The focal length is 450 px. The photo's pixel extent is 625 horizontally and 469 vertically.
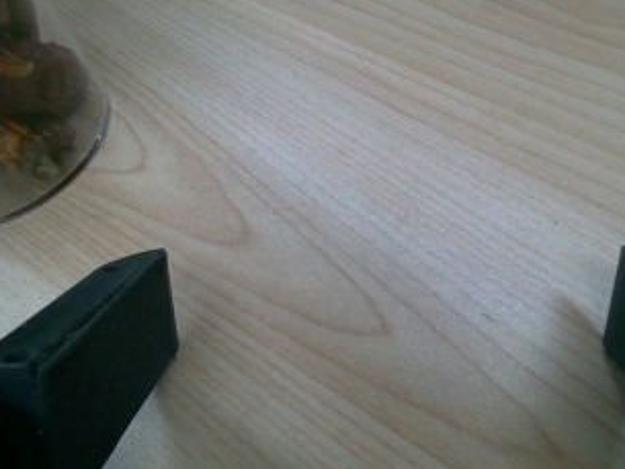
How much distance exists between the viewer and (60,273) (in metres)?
0.108

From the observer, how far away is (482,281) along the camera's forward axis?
0.327 ft

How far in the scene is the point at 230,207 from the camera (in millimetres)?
113

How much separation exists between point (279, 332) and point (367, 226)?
0.033 m

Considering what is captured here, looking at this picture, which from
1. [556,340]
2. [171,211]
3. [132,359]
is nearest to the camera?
[132,359]

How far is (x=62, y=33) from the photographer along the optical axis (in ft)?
0.366

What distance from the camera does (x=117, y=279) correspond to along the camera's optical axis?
72 mm

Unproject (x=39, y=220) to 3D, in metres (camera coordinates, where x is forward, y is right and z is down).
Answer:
(0.115, -0.067, -0.004)

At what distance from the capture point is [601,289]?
0.097 metres

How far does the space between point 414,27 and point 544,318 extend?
9.6 centimetres

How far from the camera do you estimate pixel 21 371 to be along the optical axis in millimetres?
53

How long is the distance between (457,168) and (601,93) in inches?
2.03

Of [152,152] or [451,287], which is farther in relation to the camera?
[152,152]

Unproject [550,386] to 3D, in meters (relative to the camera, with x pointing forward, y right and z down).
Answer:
(0.089, 0.049, 0.032)

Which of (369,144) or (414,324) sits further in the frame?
(369,144)

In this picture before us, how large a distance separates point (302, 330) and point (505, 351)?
0.144 ft

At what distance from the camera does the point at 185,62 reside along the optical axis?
13.7 centimetres

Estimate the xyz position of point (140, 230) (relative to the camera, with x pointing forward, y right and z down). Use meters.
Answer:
(0.112, -0.042, -0.001)

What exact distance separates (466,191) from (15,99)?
0.349 feet

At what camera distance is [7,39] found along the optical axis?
0.097 meters

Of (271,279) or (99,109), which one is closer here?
(271,279)

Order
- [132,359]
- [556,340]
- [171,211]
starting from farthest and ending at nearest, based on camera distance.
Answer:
[171,211] > [556,340] > [132,359]

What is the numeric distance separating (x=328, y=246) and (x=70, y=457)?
64 millimetres
